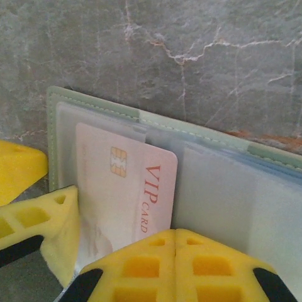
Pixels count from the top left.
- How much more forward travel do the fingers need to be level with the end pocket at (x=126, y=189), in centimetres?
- About 1.6 cm, forward only.
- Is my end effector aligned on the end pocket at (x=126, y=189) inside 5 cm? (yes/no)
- yes
